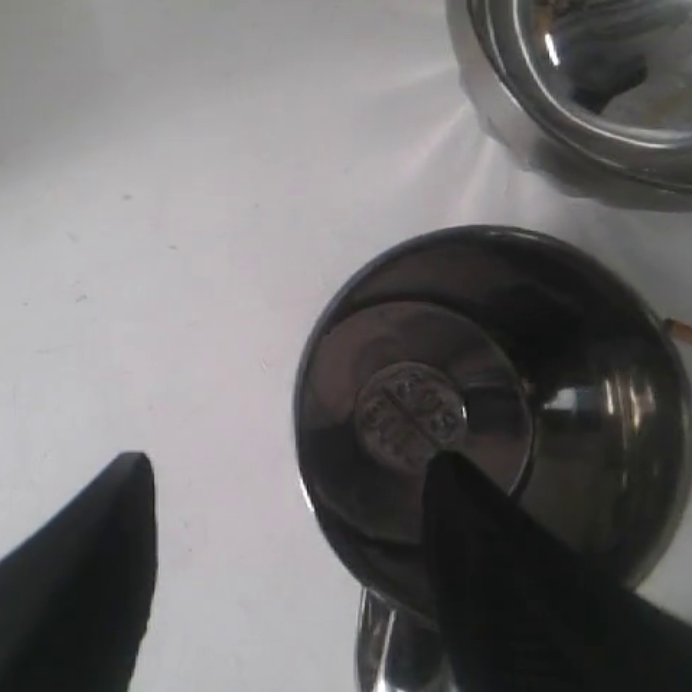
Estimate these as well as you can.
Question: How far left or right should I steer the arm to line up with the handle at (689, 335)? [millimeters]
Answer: The left/right displacement of the handle at (689, 335) relative to the tool tip is 130 millimeters to the right.

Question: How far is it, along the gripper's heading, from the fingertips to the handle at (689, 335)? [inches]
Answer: Ignoring sideways offset, the handle at (689, 335) is ahead of the fingertips along the gripper's pointing direction by 4.5 inches.

